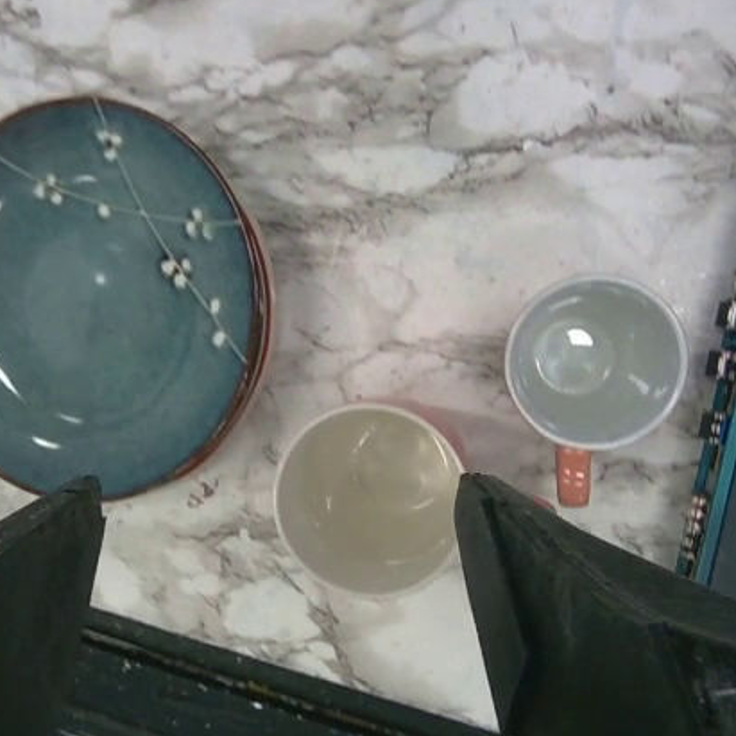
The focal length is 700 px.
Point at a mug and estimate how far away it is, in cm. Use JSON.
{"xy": [597, 348], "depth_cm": 34.7}
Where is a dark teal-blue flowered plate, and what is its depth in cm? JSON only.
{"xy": [86, 299], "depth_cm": 38.6}
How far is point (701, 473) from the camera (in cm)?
34.1
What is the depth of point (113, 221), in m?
0.378
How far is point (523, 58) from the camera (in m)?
0.355
